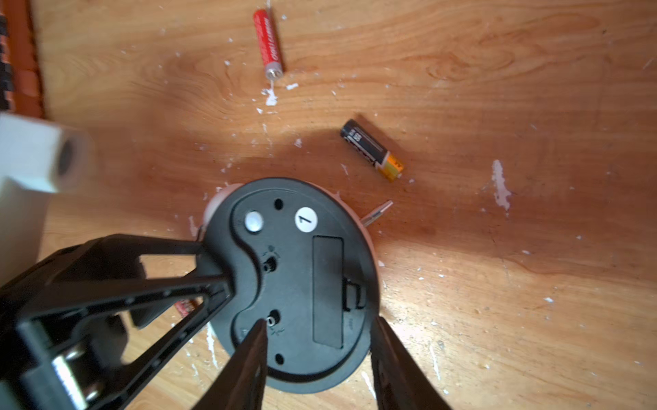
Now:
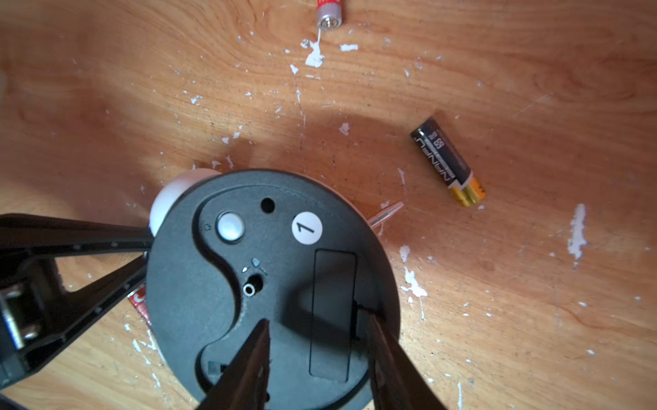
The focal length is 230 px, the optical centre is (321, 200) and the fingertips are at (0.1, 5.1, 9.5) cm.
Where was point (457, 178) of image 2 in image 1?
[377, 159]
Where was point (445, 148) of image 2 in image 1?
[363, 139]
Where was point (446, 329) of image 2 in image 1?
[407, 295]
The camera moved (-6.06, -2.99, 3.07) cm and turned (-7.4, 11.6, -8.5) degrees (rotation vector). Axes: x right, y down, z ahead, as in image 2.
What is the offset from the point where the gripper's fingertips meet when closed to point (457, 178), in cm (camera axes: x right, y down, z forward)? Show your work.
Match in image 1: (377, 159)
Lens distortion: small
Without the rotation = (377, 159) rotated by (7.4, -11.6, 8.5) degrees = (338, 135)
Disparity in x = 338 - 457 = -119 px
Pixels from centre = 338 - 321 = 17 px
Depth = (focal length * move right - pixels from centre * move ahead) / disparity = (230 * (-6.06) - 17 * 3.07) / (-119) = (-1393.8 - 52.19) / (-119) = -1445.99 / (-119) = 12.2 cm
Right of the camera = (x - centre x) * depth / focal length = (457 - 321) * 12.2 / 230 = 7.2 cm
Down from the camera = (y - centre y) * depth / focal length = (178 - 200) * 12.2 / 230 = -1.2 cm
From the fingertips = (right, down, depth) - fingertips = (7.2, -1.2, 12.2) - (0.1, 5.1, 9.5) = (7.1, -6.3, 2.7) cm
Would the fingertips close on that exact spot? no
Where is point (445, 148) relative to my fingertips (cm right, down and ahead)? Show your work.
Match in image 1: (363, 139)
Lens distortion: small
Without the rotation = (363, 139) rotated by (7.4, -11.6, 8.5) degrees = (328, 111)
Disparity in x = 328 - 445 = -117 px
Pixels from centre = 328 - 321 = 7 px
Depth = (focal length * move right - pixels from centre * move ahead) / disparity = (230 * (-6.06) - 7 * 3.07) / (-117) = (-1393.8 - 21.49) / (-117) = -1415.29 / (-117) = 12.1 cm
Right of the camera ≈ 6.5 cm
Down from the camera ≈ -2.5 cm
From the fingertips = (right, down, depth) - fingertips = (6.5, -2.5, 12.1) - (0.1, 5.1, 9.5) = (6.4, -7.6, 2.6) cm
Would the fingertips close on that exact spot? no
